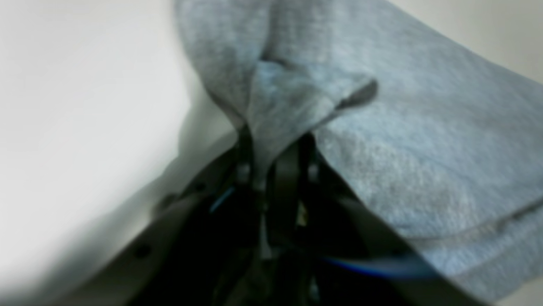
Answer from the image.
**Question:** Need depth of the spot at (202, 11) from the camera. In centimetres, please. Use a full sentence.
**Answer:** The camera is separated from the spot at (202, 11) by 12.5 cm.

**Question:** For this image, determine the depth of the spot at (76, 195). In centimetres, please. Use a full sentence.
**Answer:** The depth of the spot at (76, 195) is 11.5 cm.

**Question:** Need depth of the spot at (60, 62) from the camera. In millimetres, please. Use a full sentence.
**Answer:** From the lens, the spot at (60, 62) is about 111 mm away.

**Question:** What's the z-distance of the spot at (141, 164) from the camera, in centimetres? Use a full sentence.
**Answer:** In this image, the depth of the spot at (141, 164) is roughly 12.5 cm.

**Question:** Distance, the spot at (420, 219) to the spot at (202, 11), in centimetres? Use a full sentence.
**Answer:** The actual distance between the spot at (420, 219) and the spot at (202, 11) is close to 15.8 cm.

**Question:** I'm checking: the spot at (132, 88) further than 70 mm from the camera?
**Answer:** yes

